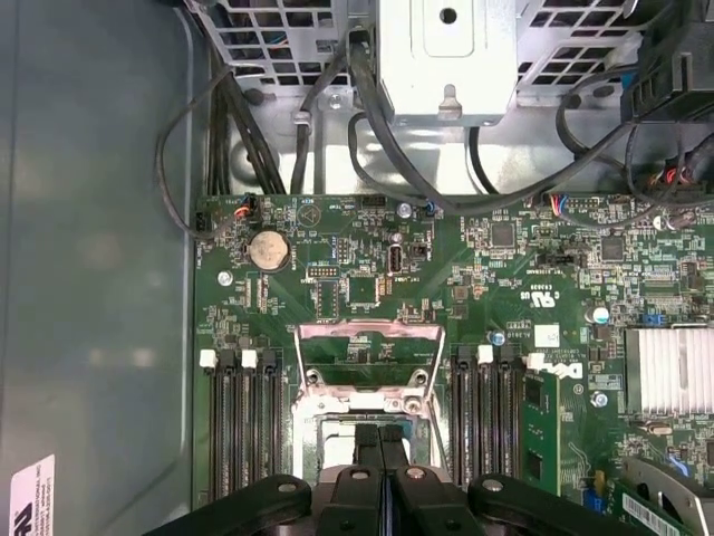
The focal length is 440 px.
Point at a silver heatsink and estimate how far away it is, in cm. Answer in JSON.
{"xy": [671, 362], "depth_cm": 21.7}
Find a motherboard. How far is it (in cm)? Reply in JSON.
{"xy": [533, 346], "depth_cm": 23.0}
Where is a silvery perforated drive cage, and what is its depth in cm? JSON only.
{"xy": [279, 44], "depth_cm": 20.4}
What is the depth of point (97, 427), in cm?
15.0
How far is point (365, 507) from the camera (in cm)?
9.6
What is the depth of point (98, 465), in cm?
15.0
